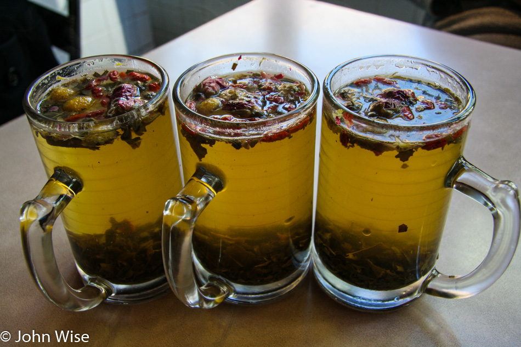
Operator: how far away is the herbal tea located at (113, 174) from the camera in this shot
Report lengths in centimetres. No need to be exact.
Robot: 37 centimetres
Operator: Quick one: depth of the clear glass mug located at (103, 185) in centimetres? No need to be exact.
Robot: 37 centimetres
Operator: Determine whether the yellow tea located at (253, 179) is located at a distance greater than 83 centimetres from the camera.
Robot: nope
